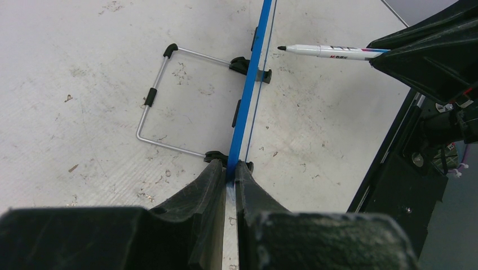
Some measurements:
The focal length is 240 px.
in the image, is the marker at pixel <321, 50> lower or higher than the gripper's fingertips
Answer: The marker at pixel <321, 50> is higher in the image.
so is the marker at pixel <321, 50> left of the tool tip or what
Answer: no
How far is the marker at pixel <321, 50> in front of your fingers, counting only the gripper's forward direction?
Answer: About 10.3 cm, forward only.
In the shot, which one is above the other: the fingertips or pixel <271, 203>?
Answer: In the shot, the fingertips are above pixel <271, 203>.
